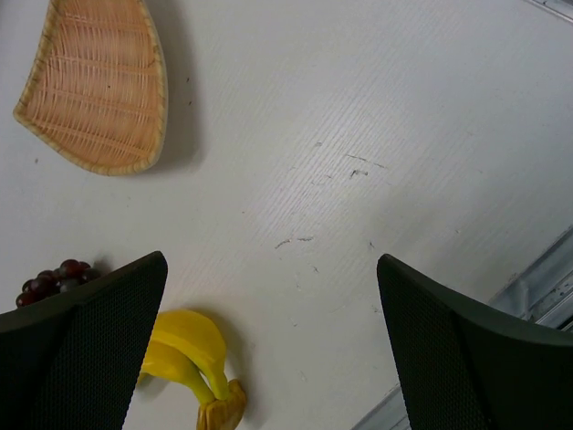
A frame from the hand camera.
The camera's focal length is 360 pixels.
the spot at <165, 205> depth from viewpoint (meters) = 0.36
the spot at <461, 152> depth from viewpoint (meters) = 0.23
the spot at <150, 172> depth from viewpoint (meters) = 0.36
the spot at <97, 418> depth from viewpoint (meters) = 0.10
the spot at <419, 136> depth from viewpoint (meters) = 0.25
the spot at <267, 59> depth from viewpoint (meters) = 0.29
